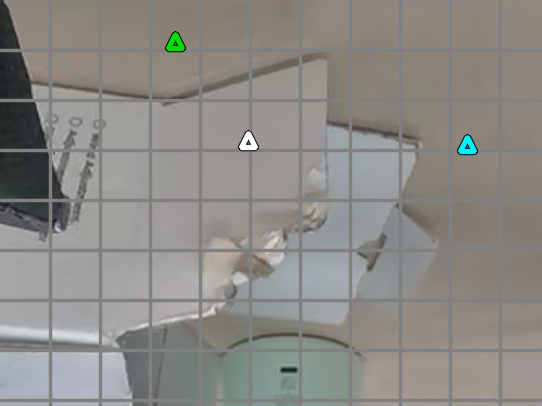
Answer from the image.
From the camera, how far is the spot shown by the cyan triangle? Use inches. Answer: approx. 9.7 in
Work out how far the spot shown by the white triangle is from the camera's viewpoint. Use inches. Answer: approx. 8.3 in
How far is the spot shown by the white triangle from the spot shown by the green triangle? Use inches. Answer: approx. 1.5 in
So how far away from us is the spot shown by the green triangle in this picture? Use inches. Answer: approx. 8.7 in
